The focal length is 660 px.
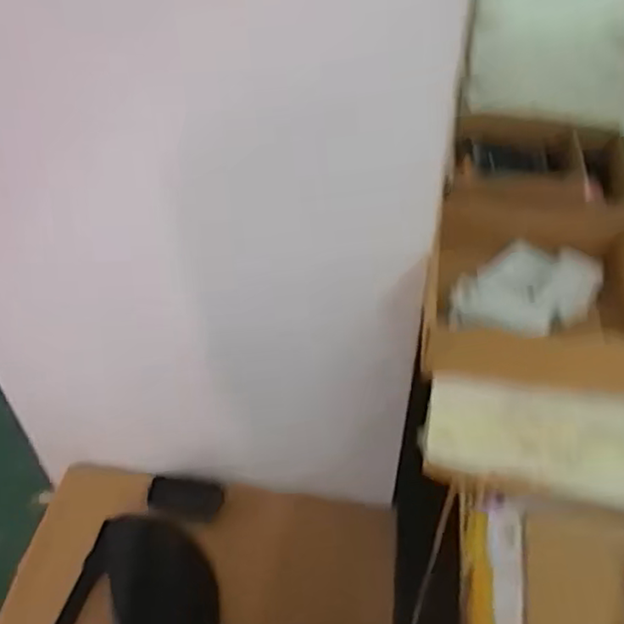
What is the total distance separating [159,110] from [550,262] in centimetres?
41.1

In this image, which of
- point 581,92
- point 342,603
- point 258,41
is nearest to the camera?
point 258,41

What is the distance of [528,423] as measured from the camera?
1.916 ft

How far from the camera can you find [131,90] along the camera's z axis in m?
0.551

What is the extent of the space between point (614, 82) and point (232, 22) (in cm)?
96.3

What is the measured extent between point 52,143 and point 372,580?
652mm

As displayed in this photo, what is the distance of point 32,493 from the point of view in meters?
1.261

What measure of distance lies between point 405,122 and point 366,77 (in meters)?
0.057

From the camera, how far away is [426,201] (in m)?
0.596

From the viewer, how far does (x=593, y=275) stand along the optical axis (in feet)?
2.167

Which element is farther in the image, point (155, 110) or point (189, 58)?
point (155, 110)

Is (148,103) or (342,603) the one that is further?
(342,603)

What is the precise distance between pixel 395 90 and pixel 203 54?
14.7cm

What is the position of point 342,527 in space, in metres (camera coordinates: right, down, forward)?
(0.043, 0.299, 0.911)

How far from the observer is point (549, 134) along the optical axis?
766 mm

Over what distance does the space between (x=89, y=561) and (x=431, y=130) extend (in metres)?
0.718

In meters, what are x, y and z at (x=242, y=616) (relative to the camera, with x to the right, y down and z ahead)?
(-0.089, 0.393, 0.847)

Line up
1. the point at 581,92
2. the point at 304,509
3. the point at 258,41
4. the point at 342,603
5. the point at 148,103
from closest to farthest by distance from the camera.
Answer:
the point at 258,41 → the point at 148,103 → the point at 342,603 → the point at 304,509 → the point at 581,92

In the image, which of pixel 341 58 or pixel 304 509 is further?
pixel 304 509

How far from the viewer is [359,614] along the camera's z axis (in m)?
0.836

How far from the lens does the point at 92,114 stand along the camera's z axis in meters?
0.596

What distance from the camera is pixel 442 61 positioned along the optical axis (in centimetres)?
48.2

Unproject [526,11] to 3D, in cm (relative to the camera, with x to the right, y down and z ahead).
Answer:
(41.8, -58.4, 127.8)
